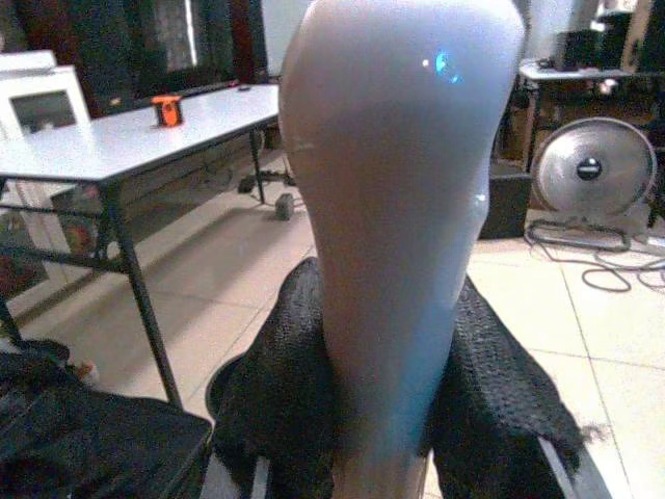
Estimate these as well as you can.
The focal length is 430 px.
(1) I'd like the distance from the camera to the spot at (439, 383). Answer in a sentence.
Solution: The z-distance from the camera to the spot at (439, 383) is 2.5 inches.
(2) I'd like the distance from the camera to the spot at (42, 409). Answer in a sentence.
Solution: The z-distance from the camera to the spot at (42, 409) is 34.0 inches.
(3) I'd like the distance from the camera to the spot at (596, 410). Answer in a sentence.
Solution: The z-distance from the camera to the spot at (596, 410) is 39.4 inches.
